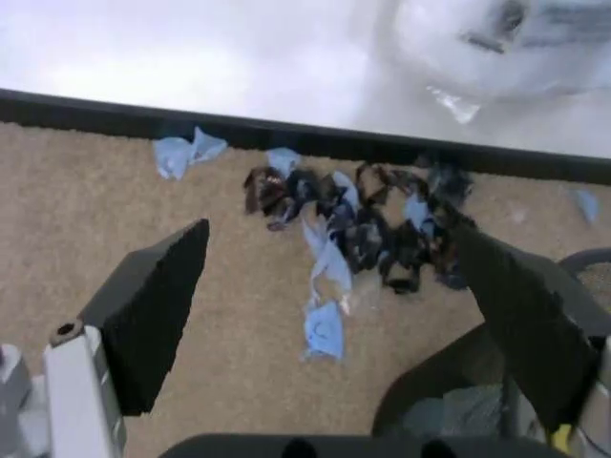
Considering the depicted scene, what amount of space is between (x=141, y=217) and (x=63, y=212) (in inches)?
4.04

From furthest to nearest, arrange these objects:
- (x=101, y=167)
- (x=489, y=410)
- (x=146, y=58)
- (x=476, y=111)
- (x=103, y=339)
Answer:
1. (x=101, y=167)
2. (x=146, y=58)
3. (x=476, y=111)
4. (x=489, y=410)
5. (x=103, y=339)

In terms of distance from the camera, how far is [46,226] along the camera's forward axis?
16.39 inches

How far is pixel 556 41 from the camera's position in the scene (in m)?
0.279

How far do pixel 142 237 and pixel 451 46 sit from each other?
0.412 metres

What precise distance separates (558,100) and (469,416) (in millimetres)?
378

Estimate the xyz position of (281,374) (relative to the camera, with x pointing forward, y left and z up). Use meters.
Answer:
(0.404, 0.030, -0.140)

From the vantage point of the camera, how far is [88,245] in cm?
41.7

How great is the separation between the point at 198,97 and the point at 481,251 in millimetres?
416

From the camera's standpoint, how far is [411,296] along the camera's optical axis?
0.465 m

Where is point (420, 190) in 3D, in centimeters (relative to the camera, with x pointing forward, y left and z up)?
(51.3, -19.1, 5.0)

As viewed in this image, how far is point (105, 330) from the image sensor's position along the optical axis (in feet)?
0.238

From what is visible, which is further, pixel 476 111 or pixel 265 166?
pixel 265 166

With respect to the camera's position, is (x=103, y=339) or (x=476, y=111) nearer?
(x=103, y=339)

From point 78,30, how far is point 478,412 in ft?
1.697

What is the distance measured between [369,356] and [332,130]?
10.08 inches

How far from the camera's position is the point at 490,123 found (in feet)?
1.565

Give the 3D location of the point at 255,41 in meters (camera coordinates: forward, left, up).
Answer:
(0.371, 0.059, 0.170)

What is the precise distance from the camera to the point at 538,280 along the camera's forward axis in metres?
0.081

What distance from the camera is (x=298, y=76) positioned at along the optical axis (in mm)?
409

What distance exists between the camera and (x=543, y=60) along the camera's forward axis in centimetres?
28.9

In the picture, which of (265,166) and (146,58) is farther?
(265,166)

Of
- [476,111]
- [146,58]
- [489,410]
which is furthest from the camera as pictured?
[146,58]
